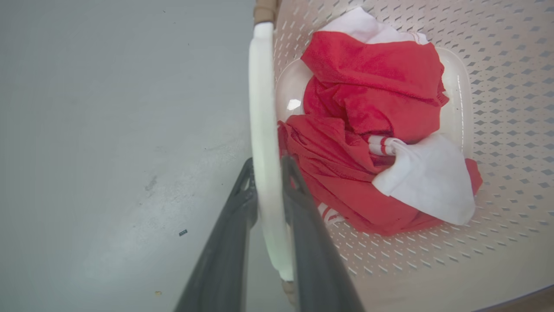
how far away is point <454, 253> from the camera in this shot
Reply in plain English.
Answer:
The range from the camera to point <454, 253> is 0.208 metres.
How far does the camera sit from point <316, 144>? Reply in plain English.
Answer:
The distance from the camera to point <316, 144> comes out to 0.217 metres.
please estimate depth for point <475, 102>
Reply in plain English.
Answer:
Point <475, 102> sits 0.257 metres from the camera.
Depth estimate for point <462, 220>, please. Reply in plain English.
Answer:
Point <462, 220> has a depth from the camera of 0.218 metres.
checking depth order, point <416, 231> or point <236, 53> nearer the camera? Reply in plain English.
Answer:
Of point <416, 231> and point <236, 53>, the shallower in depth is point <416, 231>.
Work out how far point <109, 24> is from the camera's viewpoint. Reply in plain English.
Answer:
From the viewpoint of this photo, point <109, 24> is 0.275 metres away.
How much distance lies between point <475, 102> and point <109, 24>, point to point? Reply in plain English.
Answer:
The distance from point <475, 102> to point <109, 24> is 0.485 metres.
